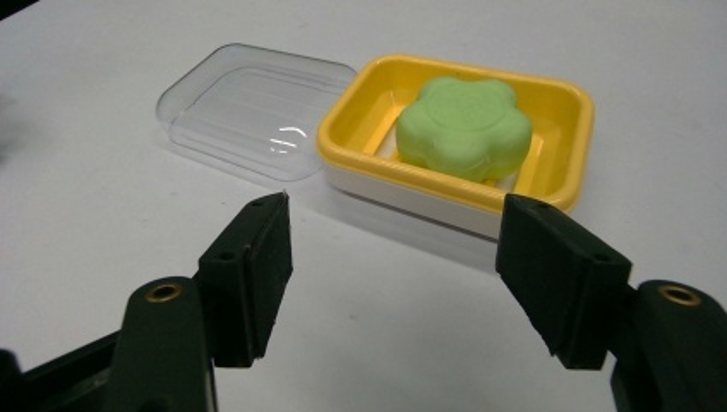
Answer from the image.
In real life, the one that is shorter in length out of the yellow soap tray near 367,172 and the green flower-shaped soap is the green flower-shaped soap.
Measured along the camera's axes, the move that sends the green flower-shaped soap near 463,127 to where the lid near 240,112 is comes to 136mm left, 33mm up and 102mm forward.
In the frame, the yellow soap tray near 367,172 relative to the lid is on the right.
